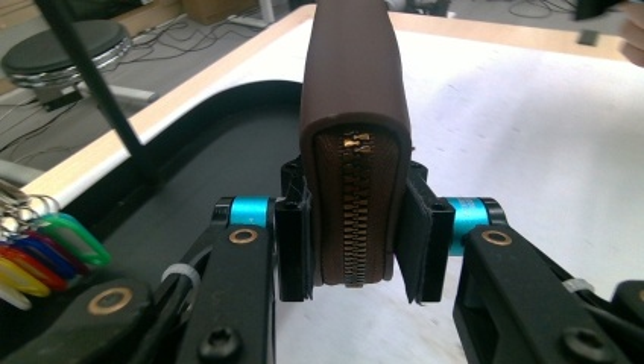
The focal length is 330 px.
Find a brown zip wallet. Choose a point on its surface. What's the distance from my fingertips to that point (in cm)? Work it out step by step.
Where the fingertips would meet: pixel (352, 200), depth ≈ 11.2 cm
Brown zip wallet: pixel (354, 123), depth ≈ 7.1 cm
Ahead = object depth - fingertip depth = 7.1 - 11.2 = -4.1 cm
Right of the fingertips ≈ -0.3 cm
Down from the fingertips ≈ -1.9 cm
Total distance = √(ahead² + right² + down²) = √((-4.1)² + (-0.3)² + (-1.9)²) = 4.5 cm
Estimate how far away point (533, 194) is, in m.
0.243
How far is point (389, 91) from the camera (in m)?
0.075
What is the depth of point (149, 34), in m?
2.258
